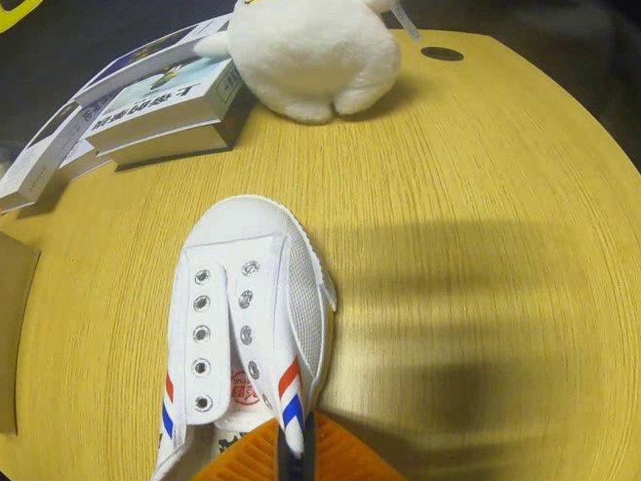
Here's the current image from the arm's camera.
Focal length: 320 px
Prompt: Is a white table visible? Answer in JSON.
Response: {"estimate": false}

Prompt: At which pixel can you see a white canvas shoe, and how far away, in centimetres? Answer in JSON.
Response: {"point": [247, 319], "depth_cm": 13.5}

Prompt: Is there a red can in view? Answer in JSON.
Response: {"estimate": false}

